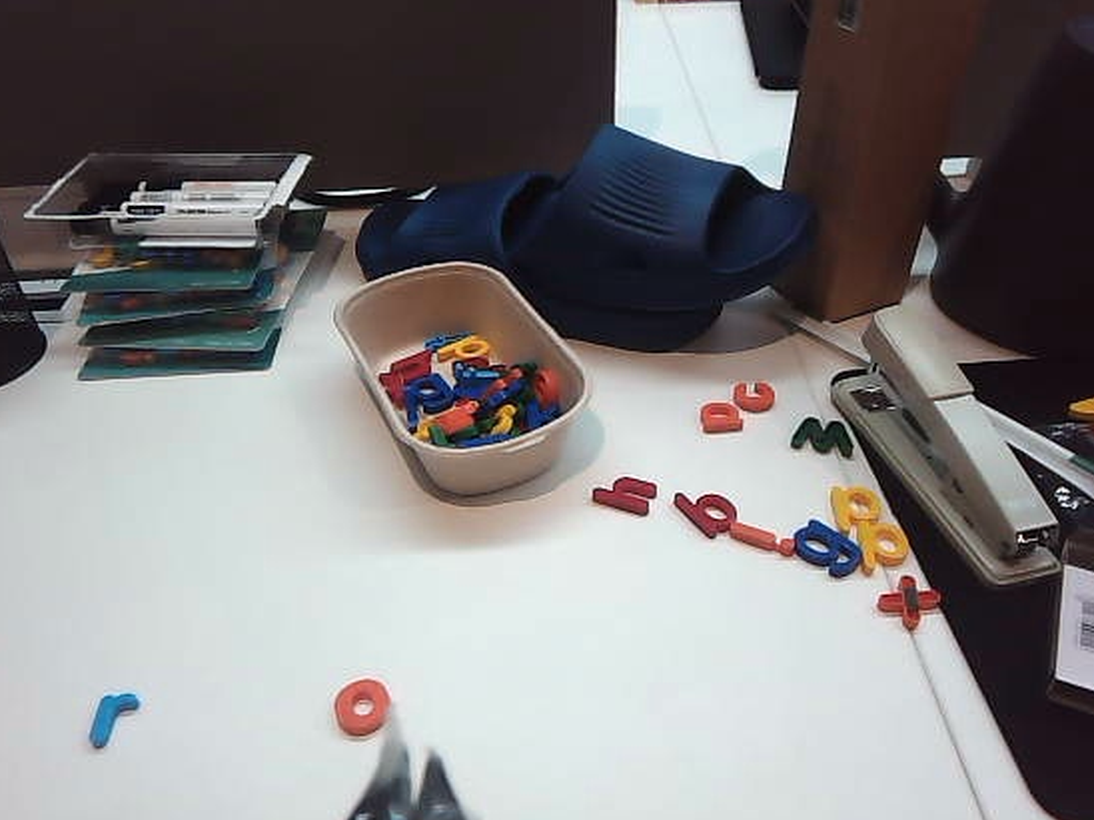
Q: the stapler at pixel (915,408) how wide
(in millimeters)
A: About 52 mm
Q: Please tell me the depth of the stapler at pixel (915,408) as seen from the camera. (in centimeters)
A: About 47.6 cm
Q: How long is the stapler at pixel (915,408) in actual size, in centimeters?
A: About 14.4 cm
